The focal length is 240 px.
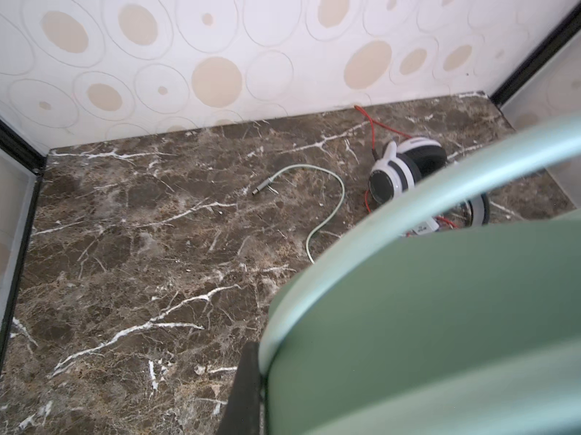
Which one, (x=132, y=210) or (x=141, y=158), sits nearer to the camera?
(x=132, y=210)

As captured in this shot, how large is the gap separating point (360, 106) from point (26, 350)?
0.816 meters

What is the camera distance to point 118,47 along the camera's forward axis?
38.8cm

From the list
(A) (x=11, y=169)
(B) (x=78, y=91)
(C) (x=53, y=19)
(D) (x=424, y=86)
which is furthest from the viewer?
(D) (x=424, y=86)

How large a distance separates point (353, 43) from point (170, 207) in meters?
0.486

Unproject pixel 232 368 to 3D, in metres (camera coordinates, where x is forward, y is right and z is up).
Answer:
(0.373, -0.091, -0.221)

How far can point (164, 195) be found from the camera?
0.480 m

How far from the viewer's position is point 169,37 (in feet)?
1.316

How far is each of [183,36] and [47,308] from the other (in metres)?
0.492

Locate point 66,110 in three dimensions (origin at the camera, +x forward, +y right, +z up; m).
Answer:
(0.445, -0.449, 0.201)

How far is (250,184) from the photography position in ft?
1.690

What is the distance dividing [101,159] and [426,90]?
806 millimetres

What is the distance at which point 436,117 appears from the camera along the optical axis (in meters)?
0.662

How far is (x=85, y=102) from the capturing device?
444mm

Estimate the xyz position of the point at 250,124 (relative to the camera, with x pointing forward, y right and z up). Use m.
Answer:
(0.584, -0.101, 0.210)

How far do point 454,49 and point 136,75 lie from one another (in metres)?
0.682

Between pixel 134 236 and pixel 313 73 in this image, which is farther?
pixel 313 73

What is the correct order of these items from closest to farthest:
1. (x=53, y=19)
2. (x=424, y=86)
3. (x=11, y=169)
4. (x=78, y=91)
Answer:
(x=53, y=19) → (x=78, y=91) → (x=11, y=169) → (x=424, y=86)

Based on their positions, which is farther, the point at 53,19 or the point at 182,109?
the point at 182,109

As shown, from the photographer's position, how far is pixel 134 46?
0.395 m

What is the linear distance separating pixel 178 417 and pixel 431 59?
2.695 feet

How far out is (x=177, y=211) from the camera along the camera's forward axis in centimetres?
46.9

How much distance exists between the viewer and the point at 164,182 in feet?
1.615
